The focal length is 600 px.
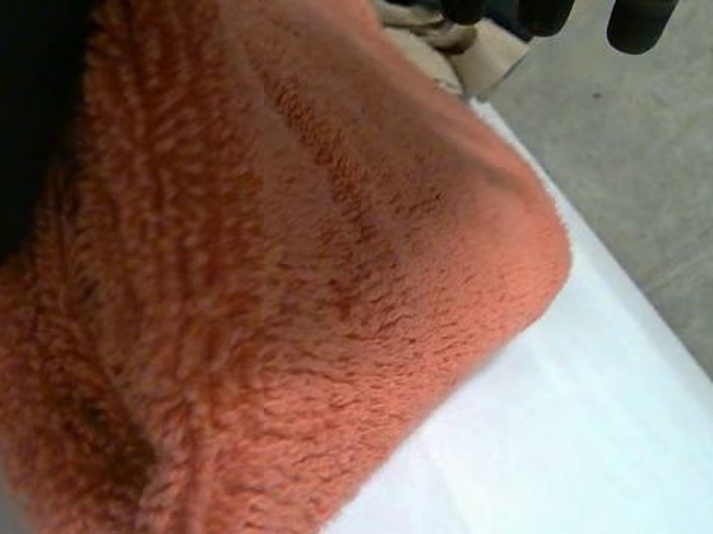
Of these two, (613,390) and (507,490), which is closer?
(507,490)

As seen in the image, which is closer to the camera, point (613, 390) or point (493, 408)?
point (493, 408)

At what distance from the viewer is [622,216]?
65.6cm

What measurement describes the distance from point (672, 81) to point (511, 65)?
0.27m

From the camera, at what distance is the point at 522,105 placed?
738mm

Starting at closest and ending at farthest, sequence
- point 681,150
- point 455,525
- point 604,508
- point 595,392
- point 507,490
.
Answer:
1. point 455,525
2. point 507,490
3. point 604,508
4. point 595,392
5. point 681,150

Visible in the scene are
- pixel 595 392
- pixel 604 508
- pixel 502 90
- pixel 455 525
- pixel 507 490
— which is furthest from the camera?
pixel 502 90

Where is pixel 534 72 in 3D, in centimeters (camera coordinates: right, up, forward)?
(22.2, 24.3, 73.2)

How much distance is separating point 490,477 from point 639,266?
1.762 ft

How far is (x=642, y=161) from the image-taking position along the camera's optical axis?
0.65 m

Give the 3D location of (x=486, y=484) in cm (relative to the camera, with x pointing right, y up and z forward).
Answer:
(3.7, -6.2, 17.5)

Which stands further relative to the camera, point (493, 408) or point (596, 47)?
point (596, 47)

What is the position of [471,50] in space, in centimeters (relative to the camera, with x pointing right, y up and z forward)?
(9.2, 17.4, 47.2)

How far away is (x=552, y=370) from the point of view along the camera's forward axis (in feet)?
0.87

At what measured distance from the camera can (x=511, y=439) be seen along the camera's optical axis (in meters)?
0.20

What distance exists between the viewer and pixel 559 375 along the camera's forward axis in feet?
0.88

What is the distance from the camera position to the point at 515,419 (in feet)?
0.70

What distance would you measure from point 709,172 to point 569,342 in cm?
41.1

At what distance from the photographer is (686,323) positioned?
609 mm

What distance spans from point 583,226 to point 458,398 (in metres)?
0.49

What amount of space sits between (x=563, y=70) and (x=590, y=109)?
0.211ft

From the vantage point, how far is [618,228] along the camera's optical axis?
658 millimetres

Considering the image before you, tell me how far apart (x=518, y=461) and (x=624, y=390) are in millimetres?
159
